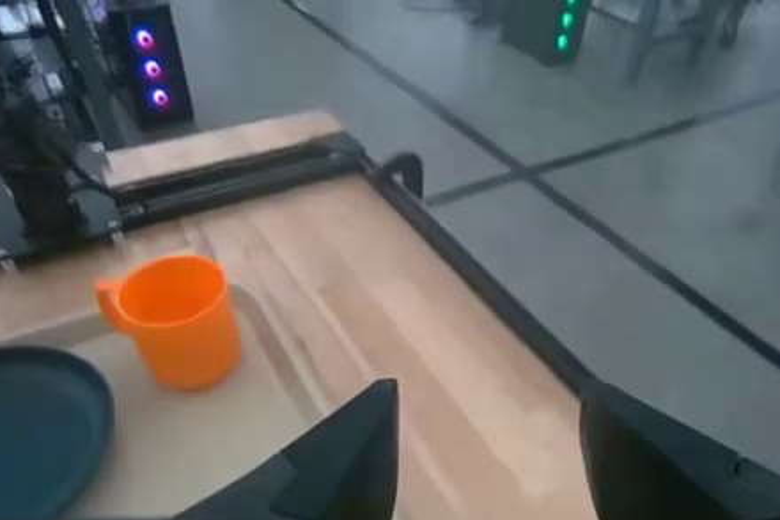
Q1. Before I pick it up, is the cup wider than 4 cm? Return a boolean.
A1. true

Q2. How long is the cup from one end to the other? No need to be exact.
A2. approximately 12 cm

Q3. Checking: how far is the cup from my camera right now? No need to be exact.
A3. approximately 50 cm

